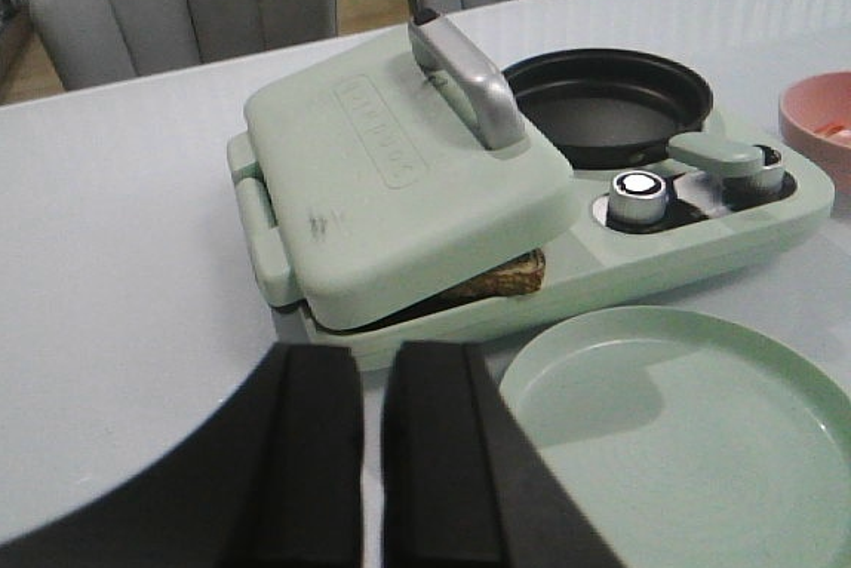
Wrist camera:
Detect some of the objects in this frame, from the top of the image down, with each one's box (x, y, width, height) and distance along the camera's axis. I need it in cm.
green sandwich maker: [228, 12, 605, 357]; 43.4 cm
black frying pan: [504, 49, 208, 120]; 58.3 cm
pink bowl: [780, 71, 71, 120]; 58.3 cm

